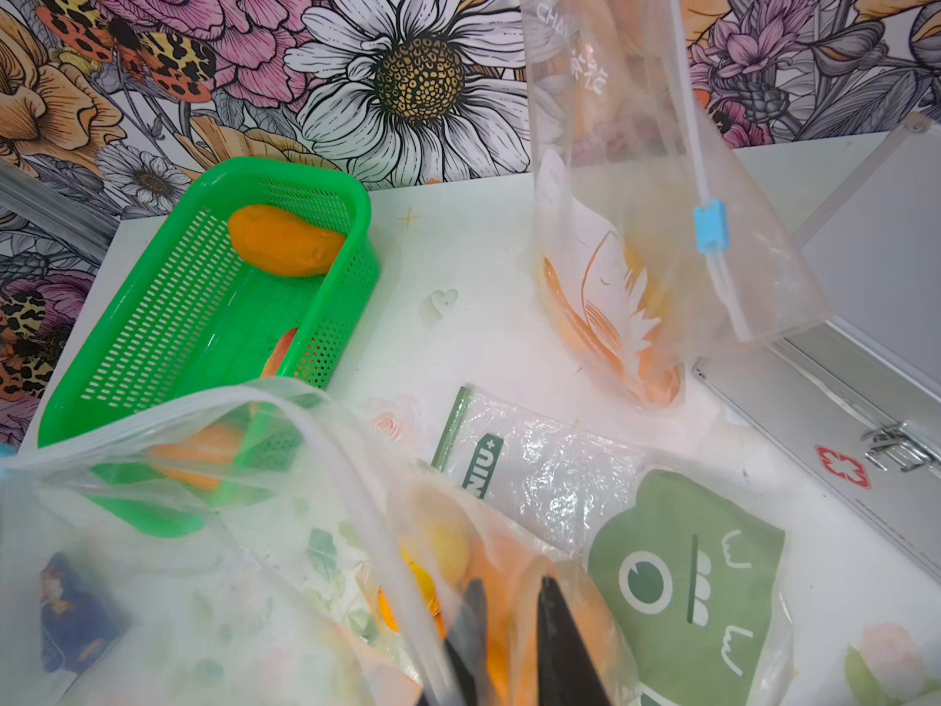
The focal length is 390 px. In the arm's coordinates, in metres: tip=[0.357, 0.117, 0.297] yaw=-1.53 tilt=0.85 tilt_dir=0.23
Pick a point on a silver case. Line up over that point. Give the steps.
Silver case: pixel (933, 275)
Spot straight below the gripper: (575, 548)
Error right in the picture ≈ 0.211 m
Error up in the picture ≈ 0.140 m
Picture right, in the arm's axes = (cos(yaw), sin(yaw)) = (cos(-1.53), sin(-1.53)) = (0.041, -0.999)
Picture up, in the arm's axes = (-sin(yaw), cos(yaw)) = (0.999, 0.041)
Move = error right · picture right + error up · picture up = 0.211 · (0.041, -0.999) + 0.140 · (0.999, 0.041) = (0.149, -0.205) m
Target = tip + move = (0.357, 0.117) + (0.149, -0.205) = (0.506, -0.088) m
Distance to move = √(0.149² + (-0.205)²) = 0.253 m
Already lined up (within 0.02 m)? 0.253 ≥ 0.02, so no
